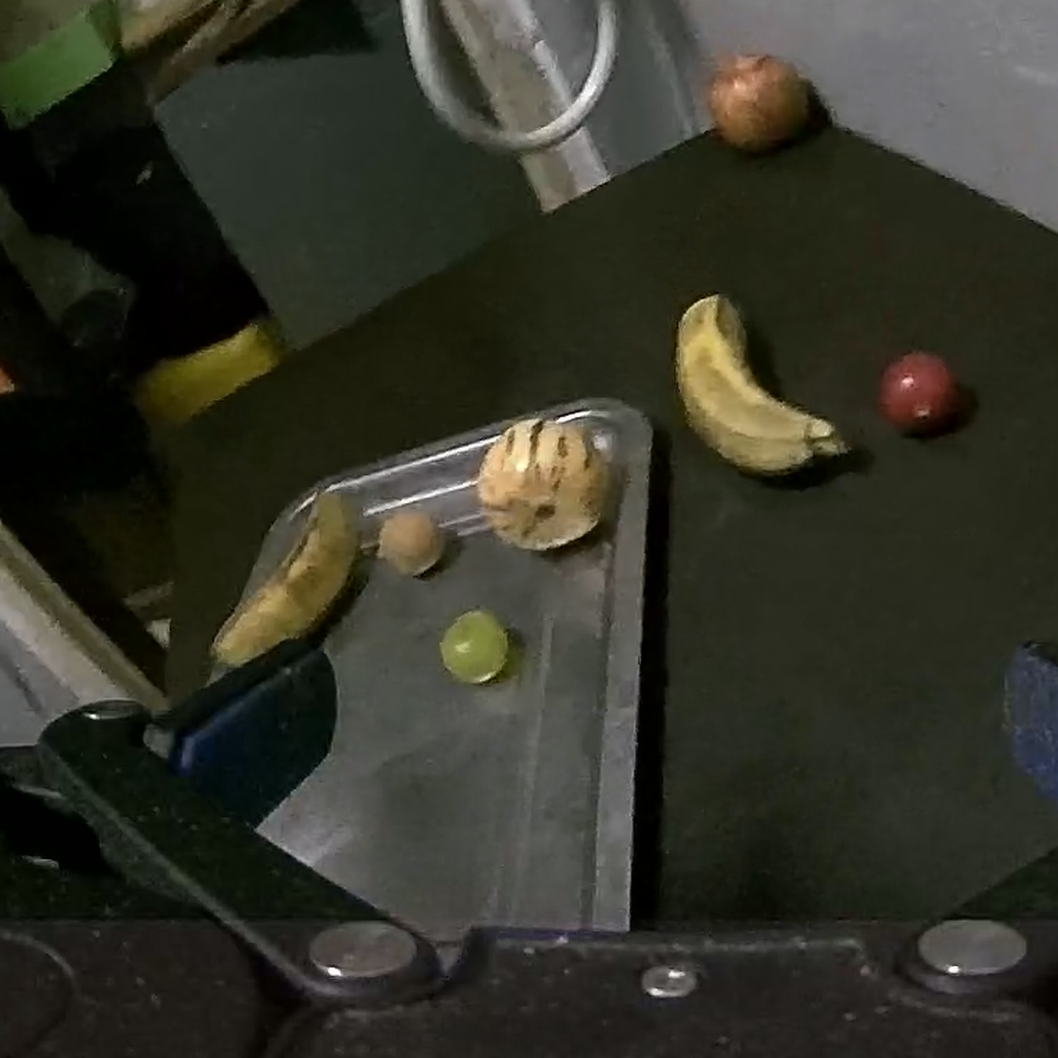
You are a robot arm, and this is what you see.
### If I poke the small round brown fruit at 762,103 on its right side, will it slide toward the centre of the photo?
yes

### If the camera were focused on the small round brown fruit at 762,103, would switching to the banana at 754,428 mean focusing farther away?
no

